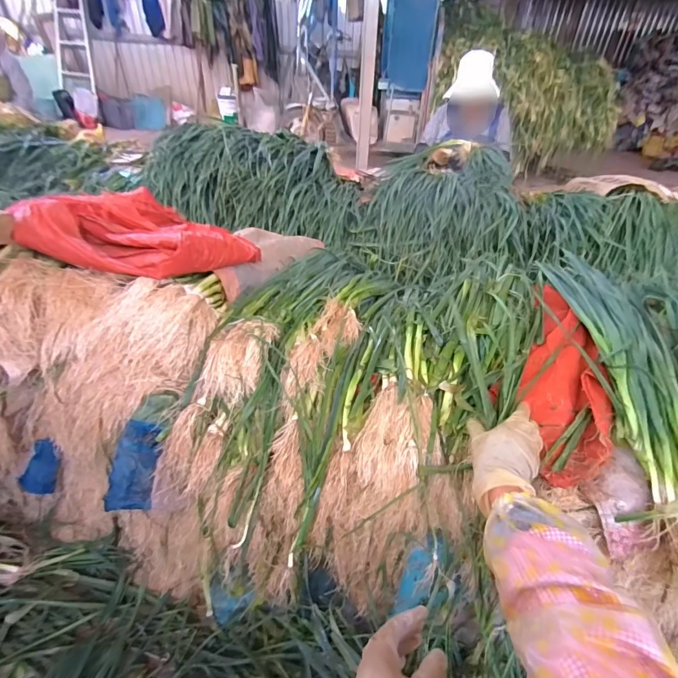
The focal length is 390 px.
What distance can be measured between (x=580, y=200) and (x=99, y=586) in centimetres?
190.9

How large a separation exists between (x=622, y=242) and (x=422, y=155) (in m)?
1.26

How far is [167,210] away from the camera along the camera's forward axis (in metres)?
1.03

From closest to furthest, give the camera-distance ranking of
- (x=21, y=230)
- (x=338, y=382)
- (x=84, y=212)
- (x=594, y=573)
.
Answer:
1. (x=594, y=573)
2. (x=338, y=382)
3. (x=21, y=230)
4. (x=84, y=212)

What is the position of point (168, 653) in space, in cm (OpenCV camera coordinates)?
(-33.6, 62.3, 72.1)

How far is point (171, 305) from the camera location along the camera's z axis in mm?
729

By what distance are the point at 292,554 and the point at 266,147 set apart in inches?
60.62

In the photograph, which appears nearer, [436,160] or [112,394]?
[112,394]

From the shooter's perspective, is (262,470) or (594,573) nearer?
(594,573)

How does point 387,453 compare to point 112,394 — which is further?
point 112,394

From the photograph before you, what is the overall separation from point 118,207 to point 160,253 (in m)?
0.25

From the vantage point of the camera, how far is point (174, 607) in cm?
76.9

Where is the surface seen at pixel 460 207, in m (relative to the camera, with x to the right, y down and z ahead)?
(0.454, -0.478, 1.475)

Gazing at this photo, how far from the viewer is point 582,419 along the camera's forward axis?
0.56m

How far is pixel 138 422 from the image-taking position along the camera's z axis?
0.69 m

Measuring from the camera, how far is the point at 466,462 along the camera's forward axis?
21.09 inches

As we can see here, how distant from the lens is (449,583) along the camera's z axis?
53.2cm

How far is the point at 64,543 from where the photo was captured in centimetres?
85.4

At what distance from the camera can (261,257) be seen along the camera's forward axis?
0.94 m

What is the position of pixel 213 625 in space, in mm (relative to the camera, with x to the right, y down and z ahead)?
(-254, 582, 740)

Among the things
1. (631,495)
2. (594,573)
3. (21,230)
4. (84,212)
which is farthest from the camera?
(84,212)

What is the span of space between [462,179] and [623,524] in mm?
1490

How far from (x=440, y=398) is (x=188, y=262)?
51.6cm
